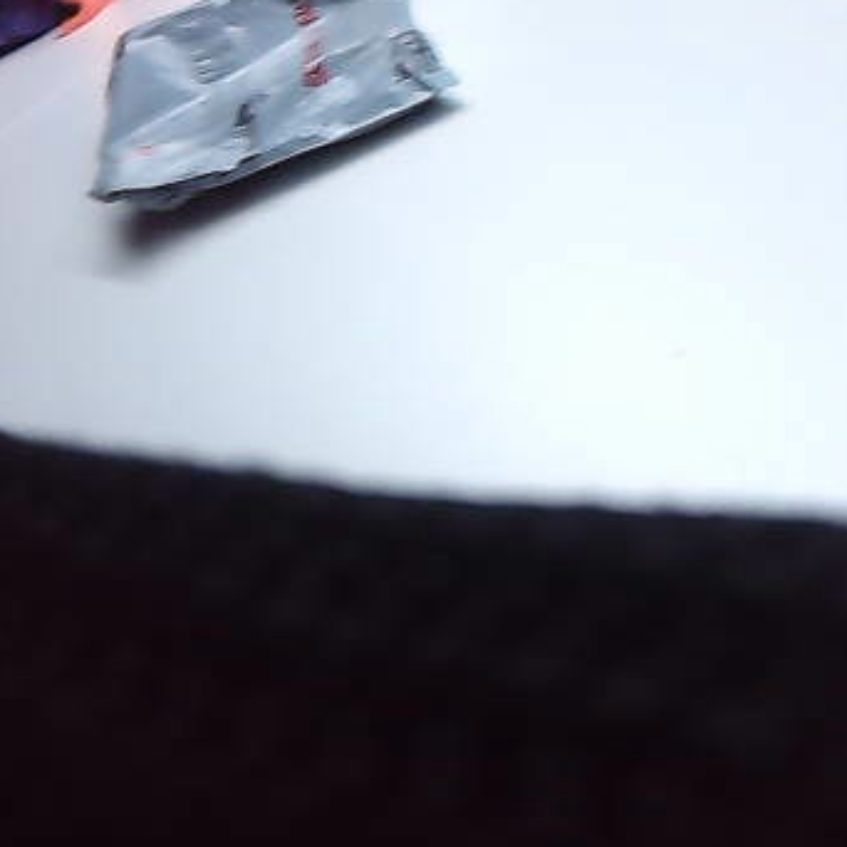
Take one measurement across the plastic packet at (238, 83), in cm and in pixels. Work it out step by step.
Physical span ~ 21.0 cm
Opposite edges: (104, 135), (409, 17)
Apparent span = sqrt((409 - 104)**2 + (135 - 17)**2) = 327 px
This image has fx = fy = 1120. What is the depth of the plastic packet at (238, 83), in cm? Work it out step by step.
Distance from the camera = focal length * physical span / apparent span = 1120 * 21.0 / 327 = 71.9 cm
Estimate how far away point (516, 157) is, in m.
0.592
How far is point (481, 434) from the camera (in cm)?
42.3
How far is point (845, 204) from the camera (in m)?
0.447
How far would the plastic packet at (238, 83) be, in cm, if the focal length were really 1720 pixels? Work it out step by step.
Distance from the camera = focal length * physical span / apparent span = 1720 * 21.0 / 327 = 110.5 cm
